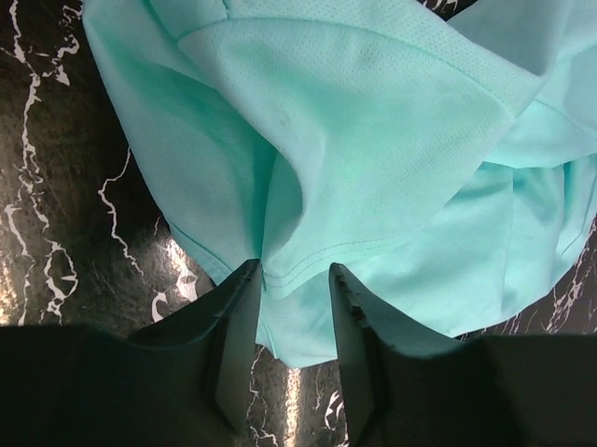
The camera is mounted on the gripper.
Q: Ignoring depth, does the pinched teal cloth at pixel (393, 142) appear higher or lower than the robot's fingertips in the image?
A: higher
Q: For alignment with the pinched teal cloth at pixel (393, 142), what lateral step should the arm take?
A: 4.1 cm right
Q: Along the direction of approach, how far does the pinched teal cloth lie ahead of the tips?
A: 4.6 cm
